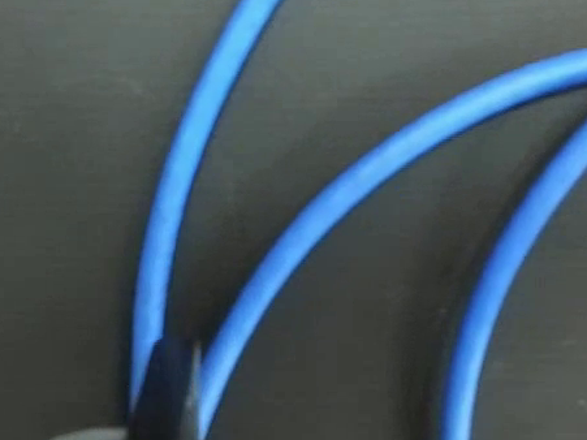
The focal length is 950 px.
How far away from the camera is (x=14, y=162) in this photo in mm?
175

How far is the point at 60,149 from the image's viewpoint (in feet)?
0.574

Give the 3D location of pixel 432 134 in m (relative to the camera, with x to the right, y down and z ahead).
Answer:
(0.025, -0.015, 0.171)

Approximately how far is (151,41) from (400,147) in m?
0.048

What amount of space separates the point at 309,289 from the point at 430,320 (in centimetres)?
2.4

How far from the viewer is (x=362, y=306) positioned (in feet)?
0.594

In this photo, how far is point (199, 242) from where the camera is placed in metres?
0.179

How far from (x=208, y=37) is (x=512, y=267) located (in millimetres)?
69

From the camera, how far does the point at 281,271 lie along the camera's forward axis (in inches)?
6.92

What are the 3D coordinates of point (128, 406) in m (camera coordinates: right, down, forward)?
(-0.032, 0.037, 0.185)

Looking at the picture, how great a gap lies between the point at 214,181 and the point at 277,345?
34 mm

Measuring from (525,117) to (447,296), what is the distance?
0.036 meters

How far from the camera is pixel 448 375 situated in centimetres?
18.3

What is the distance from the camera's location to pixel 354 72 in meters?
0.173

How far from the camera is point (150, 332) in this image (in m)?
0.178

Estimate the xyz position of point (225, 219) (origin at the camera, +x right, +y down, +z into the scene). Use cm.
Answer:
(-1.3, 0.0, 17.8)

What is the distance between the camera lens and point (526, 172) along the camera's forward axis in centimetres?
17.6
